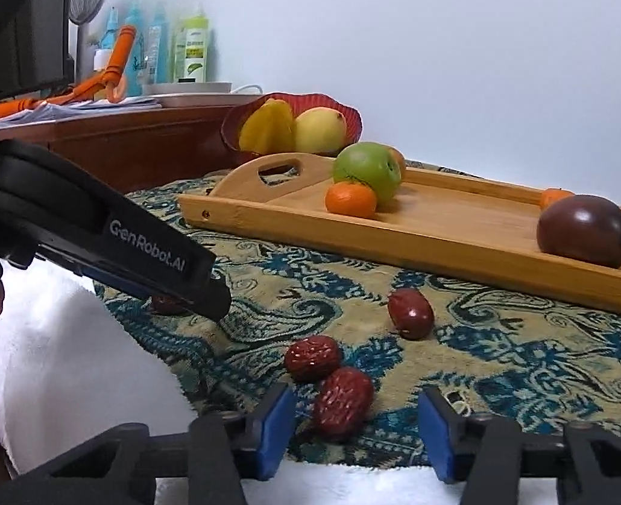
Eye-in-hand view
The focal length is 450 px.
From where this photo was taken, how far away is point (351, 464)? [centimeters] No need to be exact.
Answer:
15
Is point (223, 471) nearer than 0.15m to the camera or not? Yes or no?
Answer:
yes
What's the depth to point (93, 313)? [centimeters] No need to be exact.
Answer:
23
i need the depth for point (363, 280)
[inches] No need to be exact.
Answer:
11
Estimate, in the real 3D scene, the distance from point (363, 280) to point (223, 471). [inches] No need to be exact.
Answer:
9
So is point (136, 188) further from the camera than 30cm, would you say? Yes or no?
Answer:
yes
